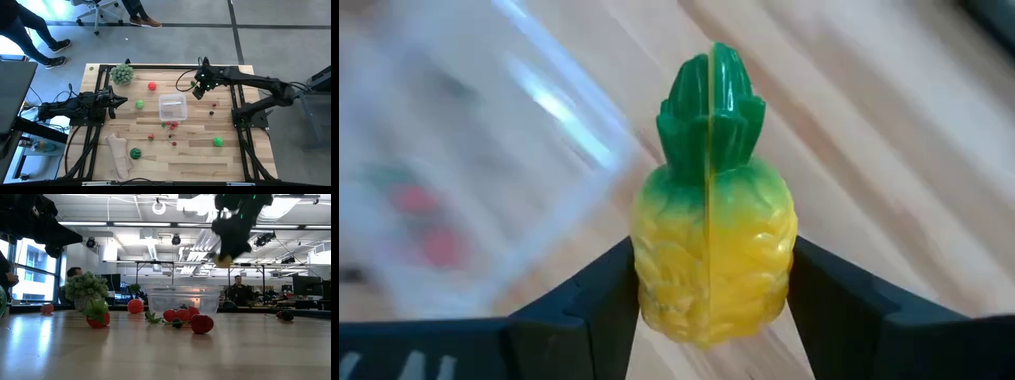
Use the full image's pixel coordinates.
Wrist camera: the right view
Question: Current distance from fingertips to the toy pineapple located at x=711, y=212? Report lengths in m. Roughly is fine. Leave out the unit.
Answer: 0.03

